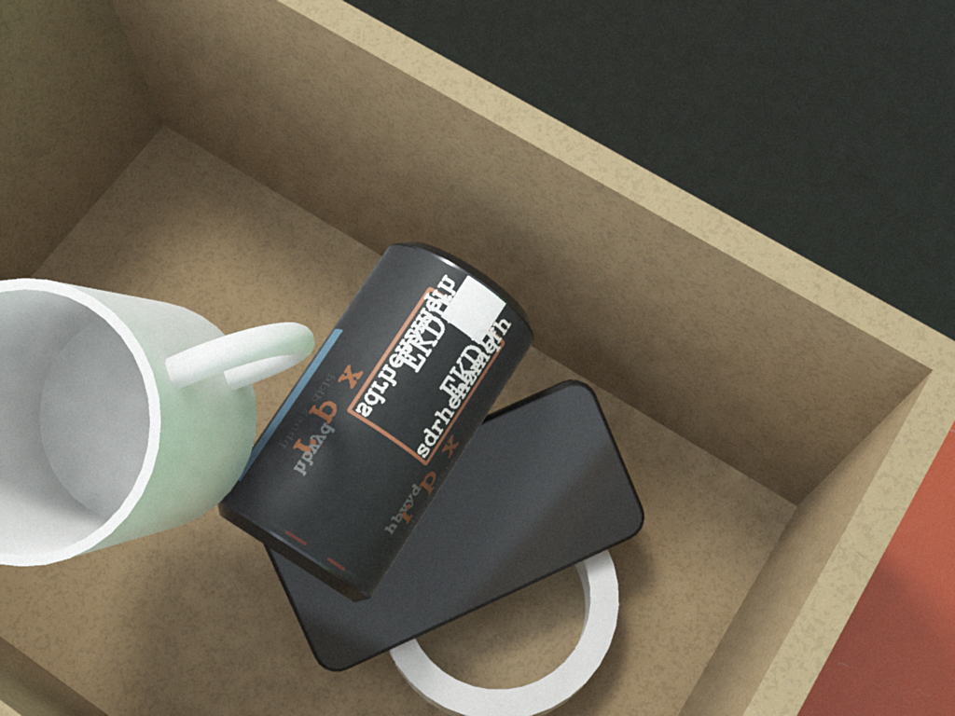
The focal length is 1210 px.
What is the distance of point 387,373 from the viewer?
422mm

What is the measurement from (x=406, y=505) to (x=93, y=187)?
0.256 metres

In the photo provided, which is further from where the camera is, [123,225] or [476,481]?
[123,225]

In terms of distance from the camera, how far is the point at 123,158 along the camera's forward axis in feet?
1.922

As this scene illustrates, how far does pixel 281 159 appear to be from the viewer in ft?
1.804

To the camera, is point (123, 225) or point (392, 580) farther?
point (123, 225)

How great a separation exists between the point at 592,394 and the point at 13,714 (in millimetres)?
244

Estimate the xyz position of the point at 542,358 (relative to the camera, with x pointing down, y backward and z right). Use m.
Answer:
(0.000, -0.558, 0.030)

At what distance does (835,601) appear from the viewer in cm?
35.1

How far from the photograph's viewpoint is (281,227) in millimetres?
582

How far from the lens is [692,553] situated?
1.722 ft

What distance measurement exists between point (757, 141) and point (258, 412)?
25.78 inches

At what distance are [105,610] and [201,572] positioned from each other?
4.3 centimetres

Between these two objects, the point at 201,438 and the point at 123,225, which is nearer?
the point at 201,438

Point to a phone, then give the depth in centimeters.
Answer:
[485,528], 48.1 centimeters

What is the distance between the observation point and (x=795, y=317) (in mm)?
400

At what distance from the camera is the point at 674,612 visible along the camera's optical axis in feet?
1.691

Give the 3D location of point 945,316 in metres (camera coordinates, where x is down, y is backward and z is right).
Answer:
(-0.039, -1.124, 0.435)
